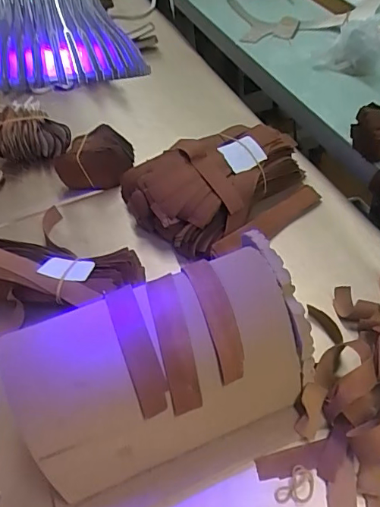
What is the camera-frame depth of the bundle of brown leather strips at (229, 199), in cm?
51.6
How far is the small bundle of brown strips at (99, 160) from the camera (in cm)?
57.7
